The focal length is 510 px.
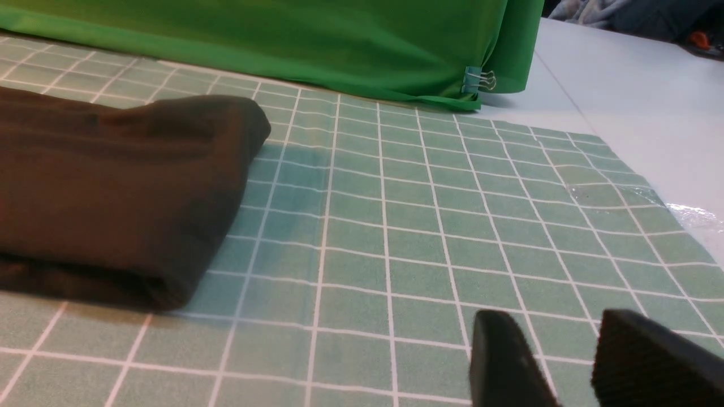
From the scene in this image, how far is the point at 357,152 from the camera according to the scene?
0.507m

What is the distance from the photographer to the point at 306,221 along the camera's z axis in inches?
15.84

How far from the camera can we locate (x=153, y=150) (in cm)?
39.3

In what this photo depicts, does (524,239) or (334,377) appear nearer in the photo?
(334,377)

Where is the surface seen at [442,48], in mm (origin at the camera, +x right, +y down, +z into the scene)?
(83, -197, 618)

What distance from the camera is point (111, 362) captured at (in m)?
0.272

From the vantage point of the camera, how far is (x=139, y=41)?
0.614 meters

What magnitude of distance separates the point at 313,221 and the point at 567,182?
11.23 inches

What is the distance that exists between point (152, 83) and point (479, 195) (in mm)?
366

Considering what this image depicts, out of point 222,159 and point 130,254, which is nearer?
point 130,254

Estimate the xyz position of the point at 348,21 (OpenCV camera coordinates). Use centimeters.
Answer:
(-2.9, -22.5, 60.3)

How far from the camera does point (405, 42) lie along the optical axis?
0.615 m

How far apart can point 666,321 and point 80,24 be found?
2.211 feet

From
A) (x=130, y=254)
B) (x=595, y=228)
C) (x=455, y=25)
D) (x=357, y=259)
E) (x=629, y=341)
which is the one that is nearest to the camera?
(x=629, y=341)

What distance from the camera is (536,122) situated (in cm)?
65.6

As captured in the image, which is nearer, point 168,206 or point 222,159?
point 168,206

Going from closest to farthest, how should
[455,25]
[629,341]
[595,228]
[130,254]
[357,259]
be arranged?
[629,341]
[130,254]
[357,259]
[595,228]
[455,25]

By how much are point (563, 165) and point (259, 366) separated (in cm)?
41.4

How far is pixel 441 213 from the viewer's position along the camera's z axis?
44.8cm

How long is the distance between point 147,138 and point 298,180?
0.124 meters

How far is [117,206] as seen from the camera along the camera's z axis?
31.6cm

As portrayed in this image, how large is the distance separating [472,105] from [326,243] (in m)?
0.339

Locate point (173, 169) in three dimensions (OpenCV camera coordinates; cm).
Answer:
(-14.2, -3.1, 36.7)
